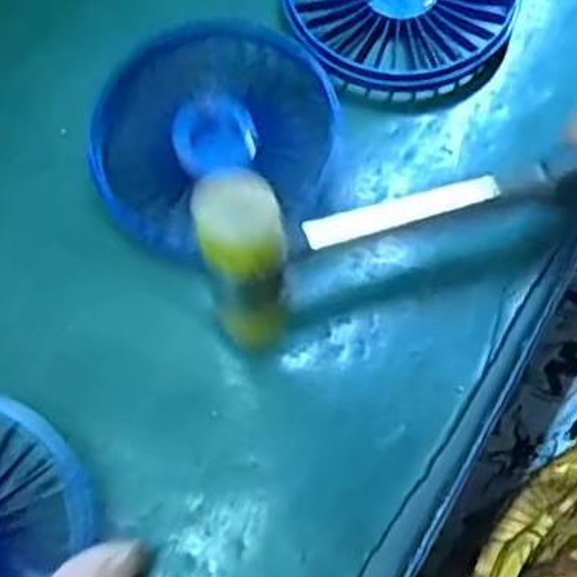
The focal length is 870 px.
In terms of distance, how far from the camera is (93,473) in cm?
28.0

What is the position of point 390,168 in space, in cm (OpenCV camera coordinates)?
(3.6, -4.3, 31.0)

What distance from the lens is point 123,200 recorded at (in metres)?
0.303

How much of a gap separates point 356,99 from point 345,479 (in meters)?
0.139

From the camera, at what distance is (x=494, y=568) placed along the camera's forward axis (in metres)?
0.382

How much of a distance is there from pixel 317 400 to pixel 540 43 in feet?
0.523

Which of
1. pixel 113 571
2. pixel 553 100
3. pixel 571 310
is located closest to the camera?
pixel 113 571

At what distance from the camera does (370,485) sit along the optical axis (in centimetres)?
27.6

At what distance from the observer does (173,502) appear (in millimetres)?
278

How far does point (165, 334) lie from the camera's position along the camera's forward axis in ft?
0.953

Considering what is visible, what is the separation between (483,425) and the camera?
0.284 metres

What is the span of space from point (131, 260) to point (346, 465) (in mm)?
100

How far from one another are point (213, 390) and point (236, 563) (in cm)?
5.5

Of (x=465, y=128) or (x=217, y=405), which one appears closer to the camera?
(x=217, y=405)

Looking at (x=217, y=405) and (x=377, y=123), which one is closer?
(x=217, y=405)

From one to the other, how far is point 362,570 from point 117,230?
13.8 centimetres

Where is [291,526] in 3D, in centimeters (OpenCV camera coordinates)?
(0.1, 7.5, 27.3)

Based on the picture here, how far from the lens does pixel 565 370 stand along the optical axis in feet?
1.667

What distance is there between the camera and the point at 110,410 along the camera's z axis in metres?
0.286

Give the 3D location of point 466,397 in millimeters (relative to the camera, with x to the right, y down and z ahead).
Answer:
(58, 36, 284)

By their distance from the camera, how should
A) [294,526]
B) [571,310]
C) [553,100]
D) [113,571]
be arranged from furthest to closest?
[571,310]
[553,100]
[294,526]
[113,571]

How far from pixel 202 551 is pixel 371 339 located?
0.087 metres
